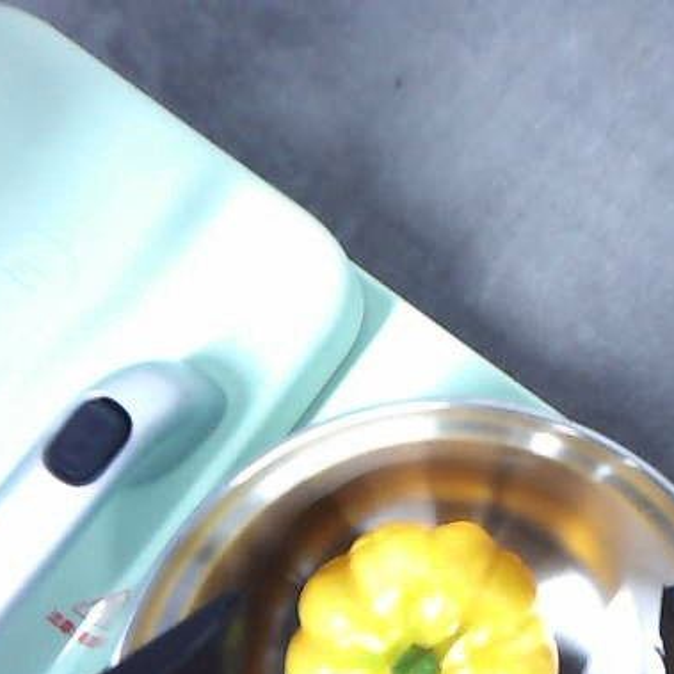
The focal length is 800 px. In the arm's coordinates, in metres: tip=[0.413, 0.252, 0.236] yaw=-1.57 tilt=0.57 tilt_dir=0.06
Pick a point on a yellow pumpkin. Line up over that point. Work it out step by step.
Yellow pumpkin: pixel (420, 664)
Spot straight below the gripper: (462, 604)
Gap right in the picture ≈ -0.011 m
Gap up in the picture ≈ -0.016 m
Picture right, in the arm's axes = (cos(yaw), sin(yaw)) = (cos(-1.57), sin(-1.57)) = (0.001, -1.000)
Picture up, in the arm's axes = (-sin(yaw), cos(yaw)) = (1.000, 0.001)
Move = gap right * picture right + gap up * picture up = -0.011 * (0.001, -1.000) + (-0.016) * (1.000, 0.001) = (-0.016, 0.011) m
Target = tip + move = (0.413, 0.252) + (-0.016, 0.011) = (0.397, 0.263) m
Length of the move = sqrt((-0.016)^2 + 0.011^2) = 0.019 m
Already lined up (within 0.02 m)? 0.019 < 0.02, so yes
